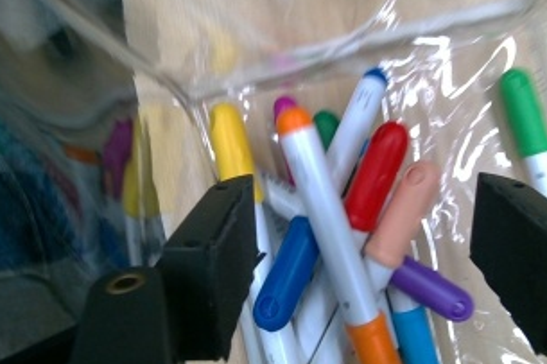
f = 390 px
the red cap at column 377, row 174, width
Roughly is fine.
16 mm.
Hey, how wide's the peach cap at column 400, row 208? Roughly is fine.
14 mm.
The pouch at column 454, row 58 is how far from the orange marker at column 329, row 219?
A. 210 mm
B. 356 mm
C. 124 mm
C
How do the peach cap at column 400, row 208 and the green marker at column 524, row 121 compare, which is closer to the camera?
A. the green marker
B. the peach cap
B
